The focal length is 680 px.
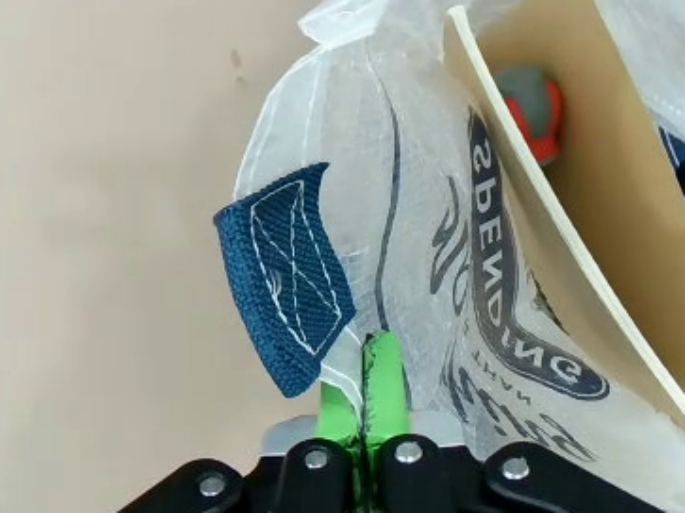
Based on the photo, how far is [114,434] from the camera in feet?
1.242

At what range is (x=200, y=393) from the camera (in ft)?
1.243

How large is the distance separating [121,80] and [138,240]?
0.297 ft

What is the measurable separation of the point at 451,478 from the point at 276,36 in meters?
0.310

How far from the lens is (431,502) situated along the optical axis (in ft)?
0.313

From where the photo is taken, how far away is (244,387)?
0.380m

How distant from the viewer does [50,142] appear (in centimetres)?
36.5

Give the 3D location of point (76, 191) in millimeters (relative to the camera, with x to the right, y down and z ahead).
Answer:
(-151, -35, 368)

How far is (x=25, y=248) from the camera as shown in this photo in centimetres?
36.9

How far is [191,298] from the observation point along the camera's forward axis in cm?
37.5

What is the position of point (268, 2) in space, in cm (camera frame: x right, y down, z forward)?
(-4.3, -14.2, 36.6)

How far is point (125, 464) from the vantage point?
380 mm

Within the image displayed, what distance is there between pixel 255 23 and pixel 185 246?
130mm

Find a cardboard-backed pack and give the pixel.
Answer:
(606, 208)

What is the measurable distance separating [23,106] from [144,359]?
161 millimetres

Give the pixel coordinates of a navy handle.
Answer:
(287, 274)
